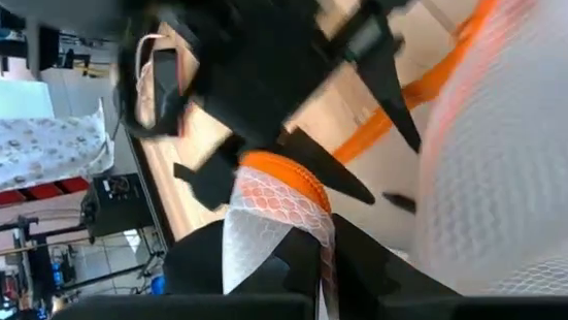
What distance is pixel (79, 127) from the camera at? ~3948 mm
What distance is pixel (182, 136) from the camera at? ~594 mm
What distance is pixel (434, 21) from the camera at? ~250 mm
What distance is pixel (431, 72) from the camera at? ~252 mm
